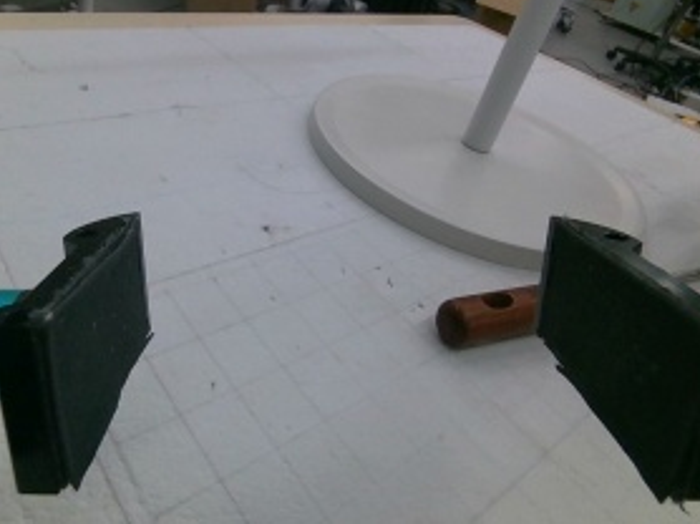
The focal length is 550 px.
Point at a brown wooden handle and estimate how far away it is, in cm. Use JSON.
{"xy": [479, 318], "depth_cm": 20.5}
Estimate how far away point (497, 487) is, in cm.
16.9
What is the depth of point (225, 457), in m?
0.16
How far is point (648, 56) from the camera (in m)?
3.62
